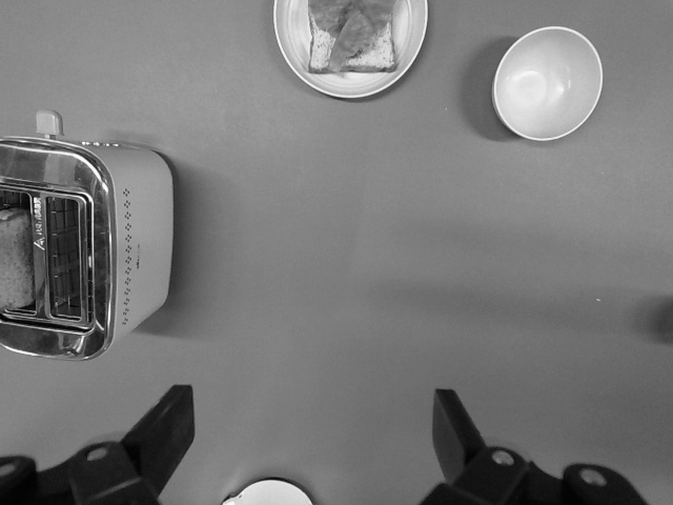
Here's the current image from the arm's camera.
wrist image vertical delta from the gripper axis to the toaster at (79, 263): 2.9 centimetres up.
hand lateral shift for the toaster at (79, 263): 28.3 centimetres left.
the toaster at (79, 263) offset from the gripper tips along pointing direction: 29.3 centimetres.
